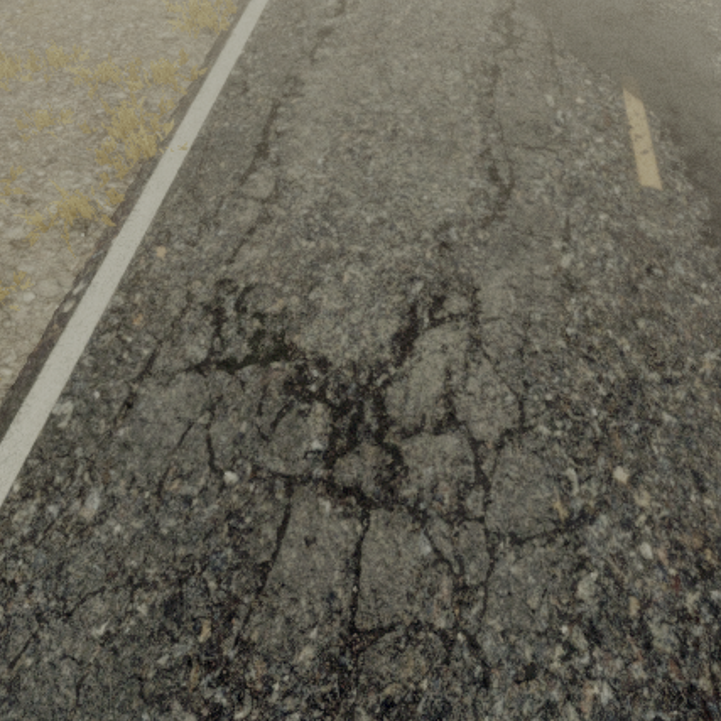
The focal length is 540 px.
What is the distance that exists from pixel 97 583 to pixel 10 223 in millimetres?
2554

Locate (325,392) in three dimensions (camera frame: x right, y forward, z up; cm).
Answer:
(-18, 311, -16)

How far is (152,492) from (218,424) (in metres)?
0.43

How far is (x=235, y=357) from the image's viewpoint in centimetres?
322

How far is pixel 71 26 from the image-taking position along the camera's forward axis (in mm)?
4966

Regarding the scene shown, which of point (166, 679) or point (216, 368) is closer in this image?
point (166, 679)

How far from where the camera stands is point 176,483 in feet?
9.54

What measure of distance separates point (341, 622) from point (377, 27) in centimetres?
487

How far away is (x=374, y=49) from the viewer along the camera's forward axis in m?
4.65

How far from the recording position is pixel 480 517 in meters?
2.78

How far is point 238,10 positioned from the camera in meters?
5.03

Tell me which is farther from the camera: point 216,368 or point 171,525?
point 216,368

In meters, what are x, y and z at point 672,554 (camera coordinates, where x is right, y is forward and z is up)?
(1.58, 2.70, -0.97)

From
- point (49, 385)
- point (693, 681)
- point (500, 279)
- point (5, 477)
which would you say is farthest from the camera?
point (500, 279)

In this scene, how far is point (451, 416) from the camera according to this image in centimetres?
303

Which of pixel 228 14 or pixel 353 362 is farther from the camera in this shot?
pixel 228 14

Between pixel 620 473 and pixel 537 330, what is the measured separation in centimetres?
94

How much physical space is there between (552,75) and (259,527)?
4432 mm

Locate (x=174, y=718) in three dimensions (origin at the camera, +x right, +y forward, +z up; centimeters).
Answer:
(-72, 248, -141)

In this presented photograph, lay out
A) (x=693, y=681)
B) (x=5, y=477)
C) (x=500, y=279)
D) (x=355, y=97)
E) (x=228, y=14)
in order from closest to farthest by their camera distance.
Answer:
(x=693, y=681), (x=5, y=477), (x=500, y=279), (x=355, y=97), (x=228, y=14)

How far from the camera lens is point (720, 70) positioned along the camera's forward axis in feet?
15.5

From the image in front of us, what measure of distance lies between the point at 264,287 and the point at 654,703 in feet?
9.49

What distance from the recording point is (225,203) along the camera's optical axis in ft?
12.4
